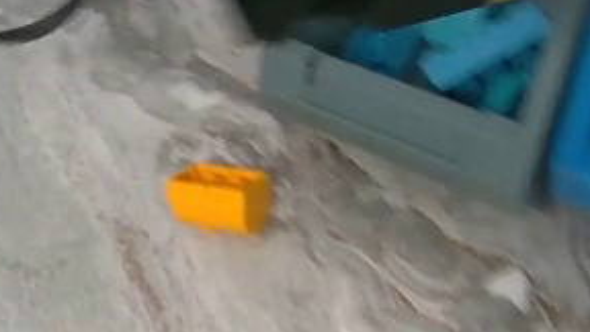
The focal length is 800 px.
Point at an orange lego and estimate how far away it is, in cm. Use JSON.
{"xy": [212, 195], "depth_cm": 42.1}
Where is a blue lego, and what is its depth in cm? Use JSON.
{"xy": [517, 29], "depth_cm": 39.7}
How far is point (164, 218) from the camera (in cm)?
46.7
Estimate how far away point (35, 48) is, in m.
0.557
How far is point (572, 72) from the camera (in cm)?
32.2
